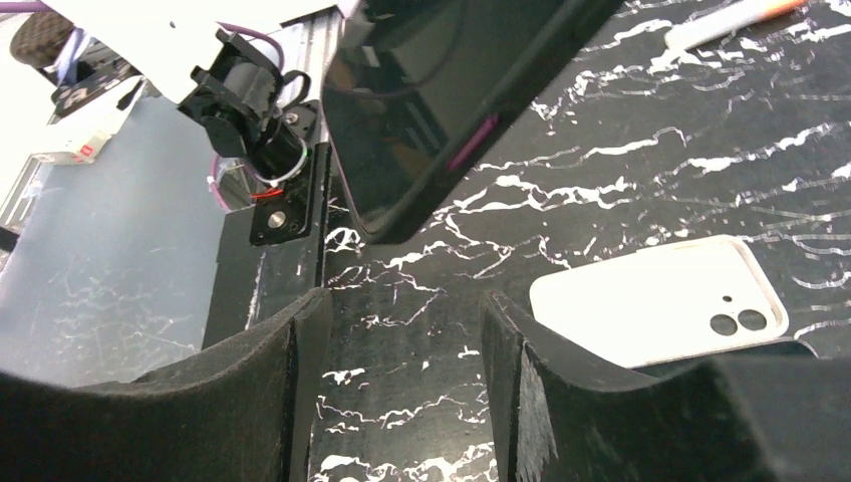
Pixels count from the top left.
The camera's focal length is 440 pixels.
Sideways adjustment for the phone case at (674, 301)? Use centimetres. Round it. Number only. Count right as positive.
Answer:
18
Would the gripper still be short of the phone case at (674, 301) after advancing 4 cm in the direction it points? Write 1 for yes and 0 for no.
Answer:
1
